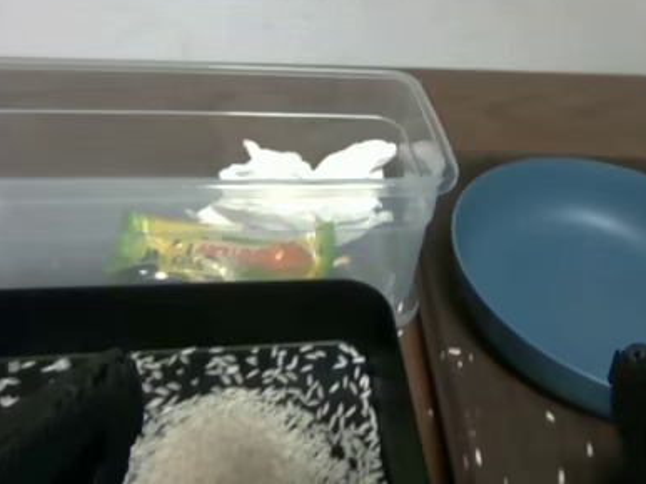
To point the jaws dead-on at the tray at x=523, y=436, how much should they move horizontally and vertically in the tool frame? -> 3.0 inches right and 6.2 inches down.
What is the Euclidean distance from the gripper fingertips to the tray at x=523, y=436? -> Approximately 8.2 inches.
